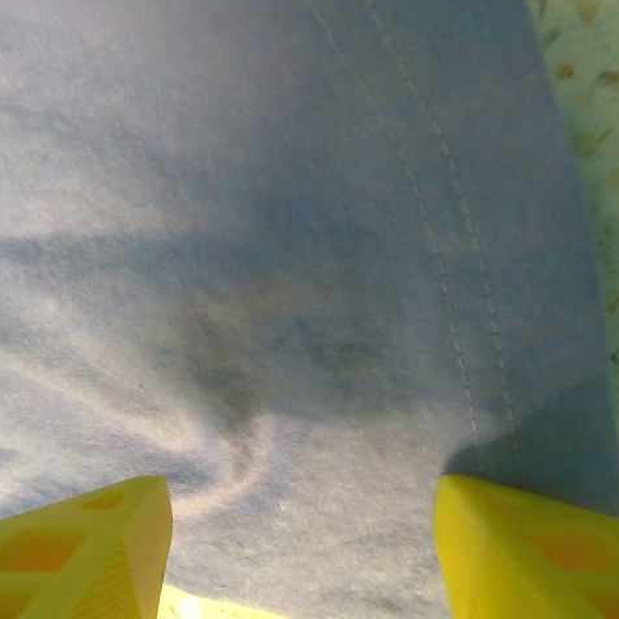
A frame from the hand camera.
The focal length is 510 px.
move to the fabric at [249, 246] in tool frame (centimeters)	left: 0.9, up: 4.2 and forward: 1.9
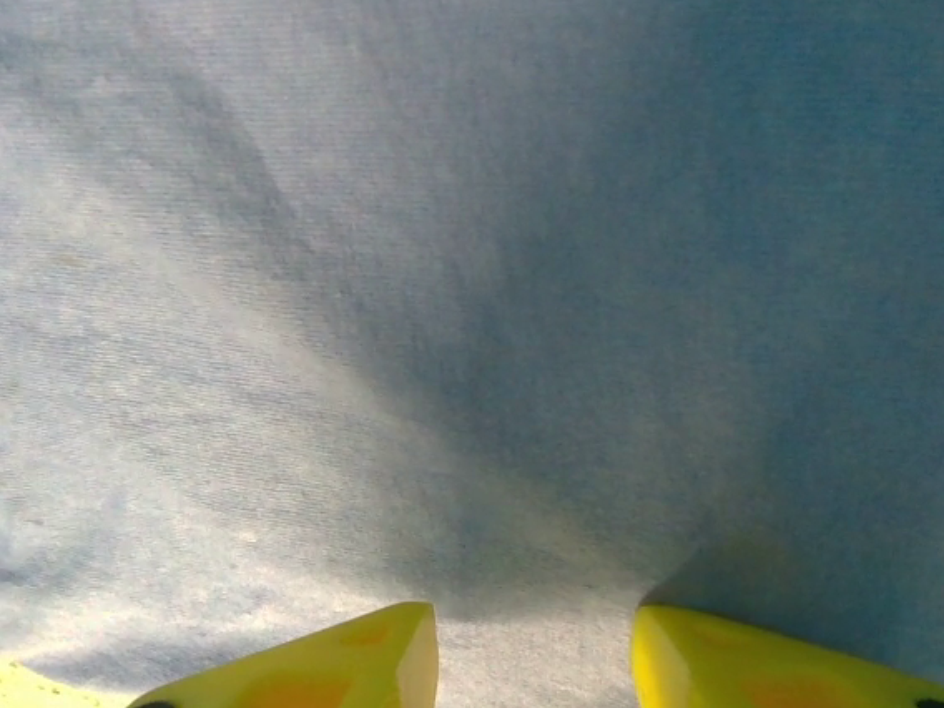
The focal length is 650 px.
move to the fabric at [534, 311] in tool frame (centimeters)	left: 0.1, up: 4.7 and forward: 0.4
